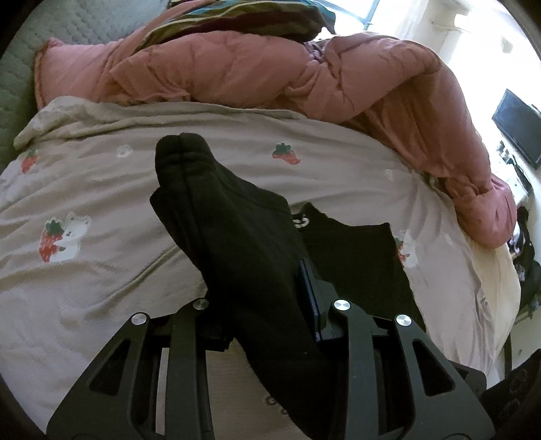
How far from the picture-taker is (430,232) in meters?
0.392

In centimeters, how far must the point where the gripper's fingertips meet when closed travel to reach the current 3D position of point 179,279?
14.0

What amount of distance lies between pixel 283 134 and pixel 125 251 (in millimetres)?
372

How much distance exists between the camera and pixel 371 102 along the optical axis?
42.7 cm

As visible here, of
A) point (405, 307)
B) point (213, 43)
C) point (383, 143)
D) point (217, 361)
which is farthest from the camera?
point (383, 143)

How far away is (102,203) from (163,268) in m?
0.139

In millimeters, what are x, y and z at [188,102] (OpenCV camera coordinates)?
(-168, -234, 360)

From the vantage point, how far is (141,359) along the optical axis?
0.045 m

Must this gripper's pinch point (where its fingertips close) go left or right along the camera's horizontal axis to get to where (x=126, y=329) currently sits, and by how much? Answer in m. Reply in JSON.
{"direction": "left", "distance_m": 0.054}

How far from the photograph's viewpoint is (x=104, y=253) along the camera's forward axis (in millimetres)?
196

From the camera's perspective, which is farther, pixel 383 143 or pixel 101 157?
pixel 383 143

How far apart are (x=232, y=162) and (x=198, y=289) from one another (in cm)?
20.9

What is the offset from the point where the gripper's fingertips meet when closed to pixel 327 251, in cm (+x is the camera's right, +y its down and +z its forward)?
(8.1, 1.5, 15.0)

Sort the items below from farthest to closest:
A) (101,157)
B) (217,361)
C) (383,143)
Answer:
(383,143)
(101,157)
(217,361)

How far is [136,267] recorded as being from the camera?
205 millimetres

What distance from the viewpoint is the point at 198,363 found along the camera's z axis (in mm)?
49

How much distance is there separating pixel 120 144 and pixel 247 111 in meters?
0.274

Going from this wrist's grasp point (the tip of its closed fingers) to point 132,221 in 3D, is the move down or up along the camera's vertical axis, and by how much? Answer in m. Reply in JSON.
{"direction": "up", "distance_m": 0.027}

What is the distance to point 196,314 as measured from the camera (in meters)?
0.072

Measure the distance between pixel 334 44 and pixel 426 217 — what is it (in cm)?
50.3

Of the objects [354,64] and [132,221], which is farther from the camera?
[354,64]

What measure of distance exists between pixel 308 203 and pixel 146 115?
37.3cm

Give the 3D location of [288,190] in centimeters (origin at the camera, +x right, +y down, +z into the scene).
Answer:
(3.0, -4.1, 33.6)

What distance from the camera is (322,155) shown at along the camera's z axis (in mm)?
431

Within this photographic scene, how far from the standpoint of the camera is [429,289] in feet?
0.958

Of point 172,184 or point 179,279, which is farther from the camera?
point 179,279

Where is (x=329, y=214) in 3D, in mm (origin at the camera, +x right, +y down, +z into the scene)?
(96, -2, 331)
